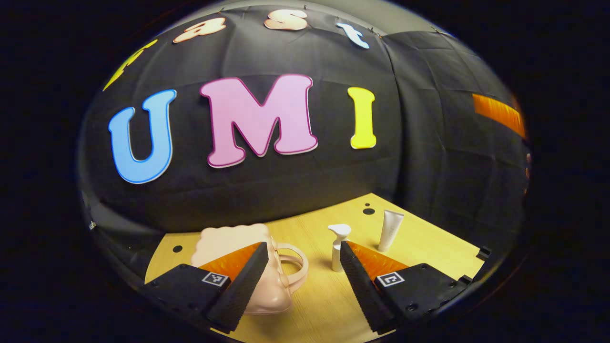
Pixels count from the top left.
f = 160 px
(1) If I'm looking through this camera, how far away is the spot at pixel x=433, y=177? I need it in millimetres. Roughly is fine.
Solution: 630mm
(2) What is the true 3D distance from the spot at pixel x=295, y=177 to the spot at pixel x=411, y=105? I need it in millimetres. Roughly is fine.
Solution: 785mm
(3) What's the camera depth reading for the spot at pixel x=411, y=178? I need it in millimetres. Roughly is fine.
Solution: 745mm
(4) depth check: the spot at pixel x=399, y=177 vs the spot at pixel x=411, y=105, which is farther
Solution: the spot at pixel x=399, y=177
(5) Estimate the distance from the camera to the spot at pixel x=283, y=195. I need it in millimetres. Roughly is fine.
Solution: 572mm
